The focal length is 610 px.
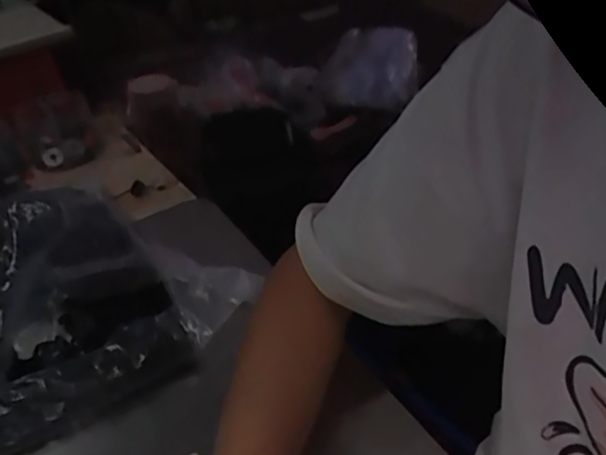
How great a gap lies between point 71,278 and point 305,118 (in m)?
0.749

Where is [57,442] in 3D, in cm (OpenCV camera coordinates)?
(-16.5, 14.4, 41.2)

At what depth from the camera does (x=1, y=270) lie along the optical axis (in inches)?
19.34

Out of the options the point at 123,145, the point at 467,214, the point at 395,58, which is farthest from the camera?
the point at 395,58

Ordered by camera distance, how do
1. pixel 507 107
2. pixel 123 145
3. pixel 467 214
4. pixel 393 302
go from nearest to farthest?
pixel 507 107 → pixel 467 214 → pixel 393 302 → pixel 123 145

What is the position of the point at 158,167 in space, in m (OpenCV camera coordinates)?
(-0.171, -0.071, 0.724)

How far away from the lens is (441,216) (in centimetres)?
33.7

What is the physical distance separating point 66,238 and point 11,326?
85 mm

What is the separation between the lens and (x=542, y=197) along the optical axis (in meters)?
0.277

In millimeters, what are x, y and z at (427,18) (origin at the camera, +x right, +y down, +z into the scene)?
(335, -565, 1655)

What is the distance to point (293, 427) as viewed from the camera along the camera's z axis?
0.364m

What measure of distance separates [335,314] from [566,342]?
0.161m

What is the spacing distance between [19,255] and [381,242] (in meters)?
0.313

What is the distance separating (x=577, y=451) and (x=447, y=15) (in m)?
1.562

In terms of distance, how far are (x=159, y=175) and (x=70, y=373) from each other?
13.20 inches

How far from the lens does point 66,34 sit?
3.878 feet

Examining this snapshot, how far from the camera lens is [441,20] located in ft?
5.466

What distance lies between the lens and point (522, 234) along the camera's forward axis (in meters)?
0.282

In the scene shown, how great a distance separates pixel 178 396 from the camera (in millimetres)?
453

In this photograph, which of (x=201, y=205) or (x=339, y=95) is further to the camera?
(x=339, y=95)

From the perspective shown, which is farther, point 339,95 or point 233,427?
point 339,95

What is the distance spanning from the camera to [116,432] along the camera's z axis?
433mm

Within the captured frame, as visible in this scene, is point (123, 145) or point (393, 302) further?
point (123, 145)
